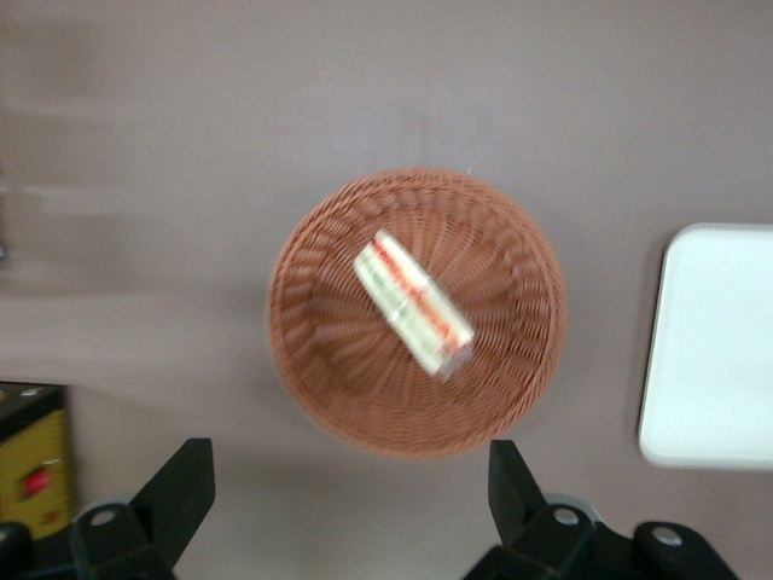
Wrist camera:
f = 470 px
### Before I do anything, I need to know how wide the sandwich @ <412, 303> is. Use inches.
2.1 in.

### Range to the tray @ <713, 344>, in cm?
51.0 cm.

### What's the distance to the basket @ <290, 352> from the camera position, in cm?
47.6 cm.

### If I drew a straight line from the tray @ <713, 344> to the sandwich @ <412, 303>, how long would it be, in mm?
351 mm.

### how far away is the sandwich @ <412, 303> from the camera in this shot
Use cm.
41.4 cm.

